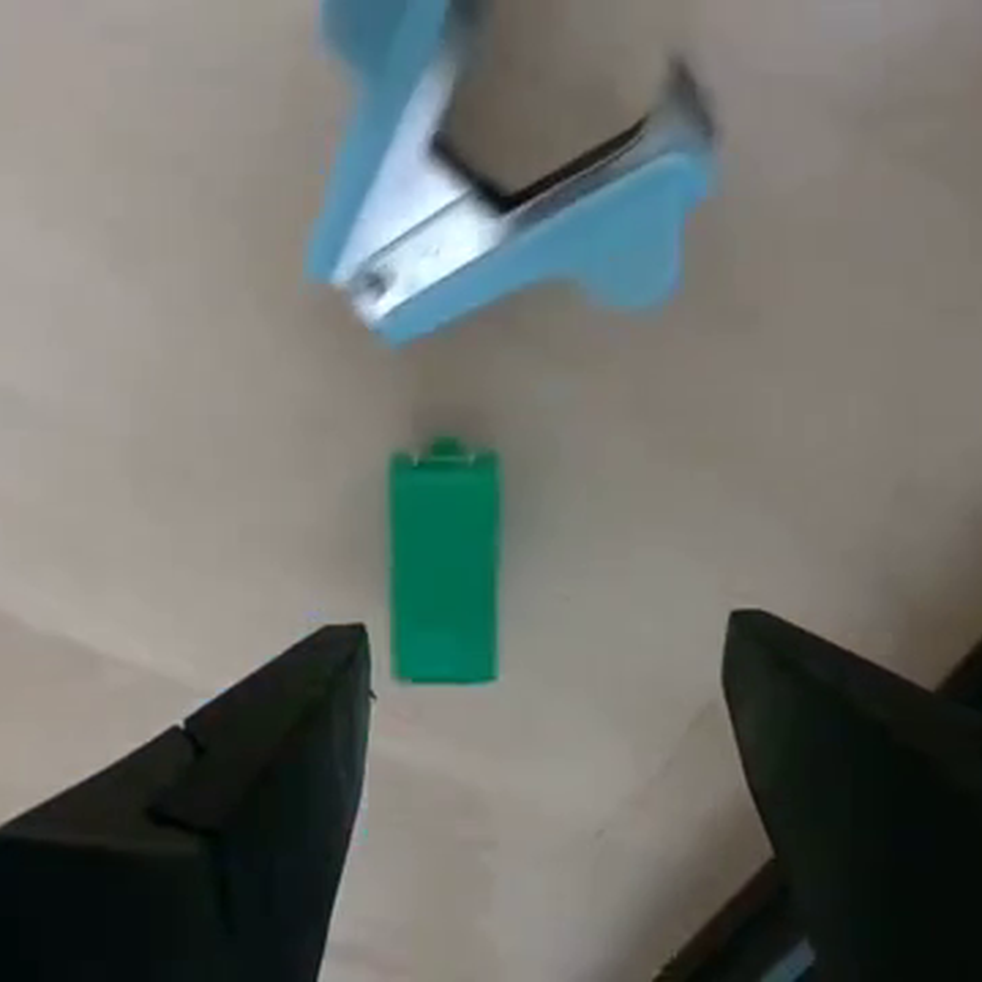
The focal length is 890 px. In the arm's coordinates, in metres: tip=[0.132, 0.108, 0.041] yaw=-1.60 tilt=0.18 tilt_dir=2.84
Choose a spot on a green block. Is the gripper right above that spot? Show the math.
Green block: at (440, 478)
Spot straight below the gripper: (537, 465)
Offset right in the picture ≈ -0.015 m
Offset up in the picture ≈ 0.004 m
Picture right, in the arm's axes = (cos(yaw), sin(yaw)) = (cos(-1.60), sin(-1.60)) = (-0.029, -1.000)
Picture up, in the arm's axes = (-sin(yaw), cos(yaw)) = (1.000, -0.029)
Move = offset right × picture right + offset up × picture up = -0.015 × (-0.029, -1.000) + 0.004 × (1.000, -0.029) = (0.004, 0.015) m
Goal = tip + move = (0.132, 0.108) + (0.004, 0.015) = (0.136, 0.123) m
Length of the move = √(0.004² + 0.015²) = 0.016 m
Lined up (within 0.02 m)? 0.016 < 0.02, so yes
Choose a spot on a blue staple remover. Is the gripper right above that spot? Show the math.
Blue staple remover: at (435, 244)
Spot straight below the gripper: (537, 465)
Offset right in the picture ≈ -0.016 m
Offset up in the picture ≈ 0.041 m
Picture right, in the arm's axes = (cos(yaw), sin(yaw)) = (cos(-1.60), sin(-1.60)) = (-0.029, -1.000)
Picture up, in the arm's axes = (-sin(yaw), cos(yaw)) = (1.000, -0.029)
Move = offset right × picture right + offset up × picture up = -0.016 × (-0.029, -1.000) + 0.041 × (1.000, -0.029) = (0.041, 0.015) m
Goal = tip + move = (0.132, 0.108) + (0.041, 0.015) = (0.173, 0.123) m
Length of the move = √(0.041² + 0.015²) = 0.044 m
Lined up (within 0.02 m)? 0.044 ≥ 0.02, so no
